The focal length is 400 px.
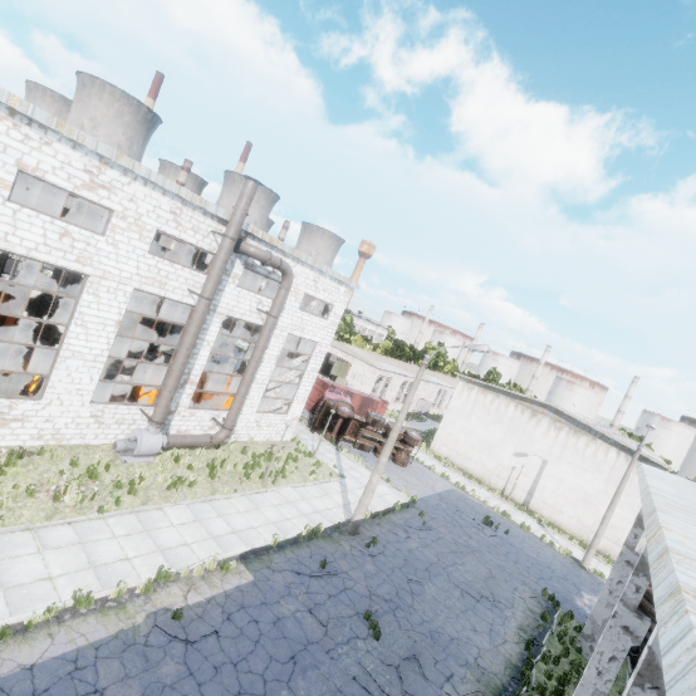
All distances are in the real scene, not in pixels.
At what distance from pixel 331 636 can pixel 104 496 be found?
9020 mm

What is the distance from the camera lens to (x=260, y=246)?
19.7m

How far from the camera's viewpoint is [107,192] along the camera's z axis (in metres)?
14.2

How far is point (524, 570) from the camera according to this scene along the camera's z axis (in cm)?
2254

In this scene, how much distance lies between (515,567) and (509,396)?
16.4 m

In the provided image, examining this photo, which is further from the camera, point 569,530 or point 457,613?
point 569,530

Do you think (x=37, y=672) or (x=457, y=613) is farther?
(x=457, y=613)

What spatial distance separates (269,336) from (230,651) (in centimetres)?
1312

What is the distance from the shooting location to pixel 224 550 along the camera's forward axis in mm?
14225

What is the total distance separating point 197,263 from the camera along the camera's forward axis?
36504 millimetres

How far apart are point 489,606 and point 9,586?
17.2m

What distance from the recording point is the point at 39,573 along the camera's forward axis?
10.6 metres

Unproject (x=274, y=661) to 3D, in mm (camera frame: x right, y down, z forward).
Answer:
(-1957, 8348, 10936)

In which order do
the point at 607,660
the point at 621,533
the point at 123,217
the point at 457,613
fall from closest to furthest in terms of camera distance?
1. the point at 607,660
2. the point at 123,217
3. the point at 457,613
4. the point at 621,533

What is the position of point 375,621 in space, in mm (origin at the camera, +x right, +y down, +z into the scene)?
(923, 9298, 13937)

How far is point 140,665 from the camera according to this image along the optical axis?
30.9 ft

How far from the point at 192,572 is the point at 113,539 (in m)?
2.66

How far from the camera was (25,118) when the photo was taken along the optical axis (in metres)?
11.9

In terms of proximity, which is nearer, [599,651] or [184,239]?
[599,651]

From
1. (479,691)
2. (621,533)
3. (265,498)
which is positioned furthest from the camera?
(621,533)

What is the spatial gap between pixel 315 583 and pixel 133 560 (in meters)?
6.12

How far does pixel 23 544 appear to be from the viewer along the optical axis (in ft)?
36.7

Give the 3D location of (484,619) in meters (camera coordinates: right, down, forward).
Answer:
(5.53, 11.02, 16.60)
